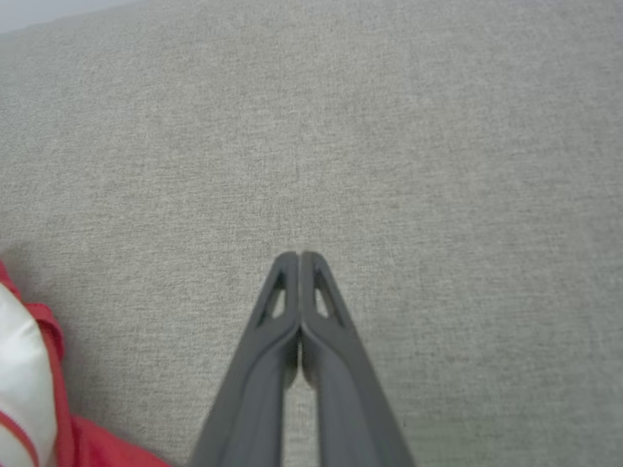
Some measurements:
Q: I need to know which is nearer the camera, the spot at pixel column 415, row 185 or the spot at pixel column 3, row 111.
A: spot at pixel column 415, row 185
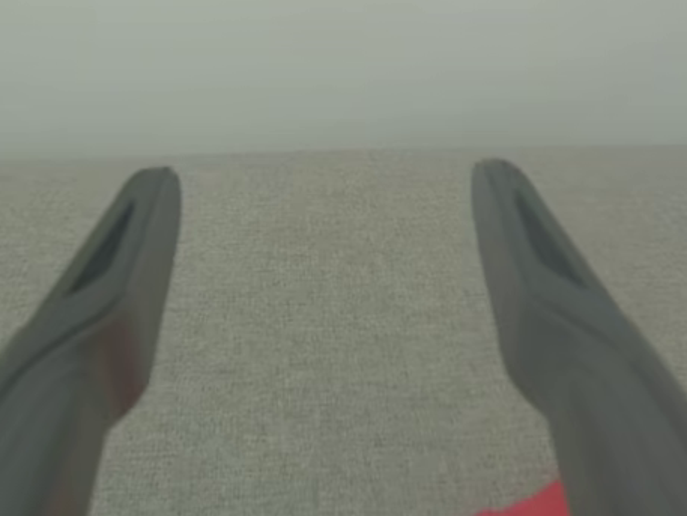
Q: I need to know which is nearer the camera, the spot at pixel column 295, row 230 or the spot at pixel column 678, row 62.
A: spot at pixel column 295, row 230
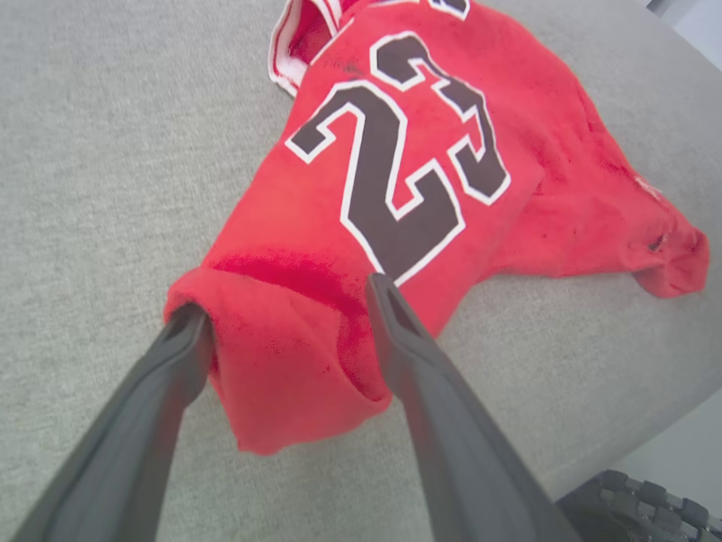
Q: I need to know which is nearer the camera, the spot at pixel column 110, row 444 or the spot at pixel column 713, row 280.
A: spot at pixel column 110, row 444
